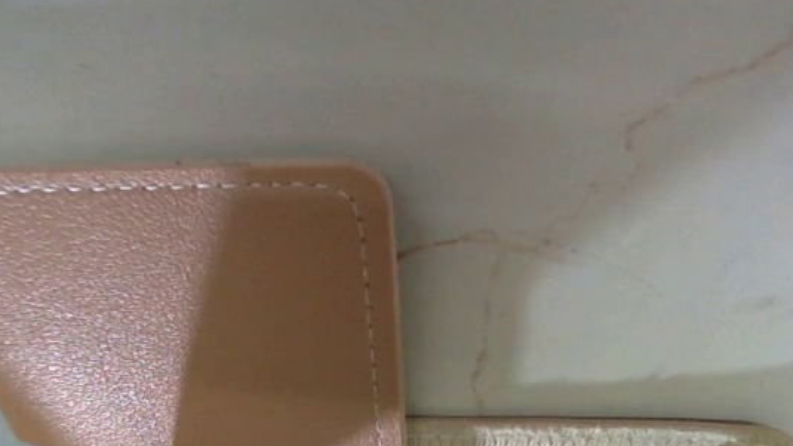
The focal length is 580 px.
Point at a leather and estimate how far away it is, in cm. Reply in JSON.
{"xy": [184, 320], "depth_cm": 7.8}
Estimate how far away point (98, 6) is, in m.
0.062
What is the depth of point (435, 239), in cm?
7.3
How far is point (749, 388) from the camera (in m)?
0.081
